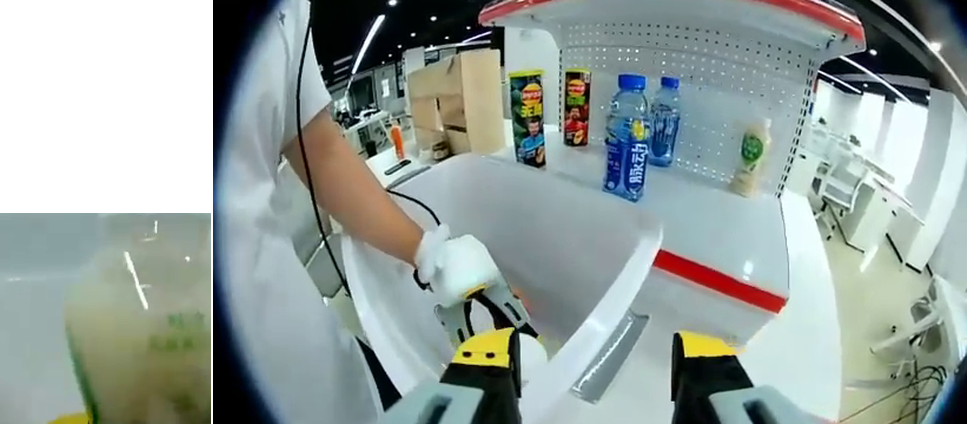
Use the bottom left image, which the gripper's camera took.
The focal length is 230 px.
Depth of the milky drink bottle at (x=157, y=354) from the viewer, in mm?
57 millimeters

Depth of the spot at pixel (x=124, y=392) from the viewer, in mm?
63 millimeters

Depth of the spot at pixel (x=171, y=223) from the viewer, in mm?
61 millimeters

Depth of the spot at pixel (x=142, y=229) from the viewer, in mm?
64 millimeters

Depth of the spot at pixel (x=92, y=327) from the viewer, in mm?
63 millimeters

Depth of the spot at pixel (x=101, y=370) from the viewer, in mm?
64 millimeters

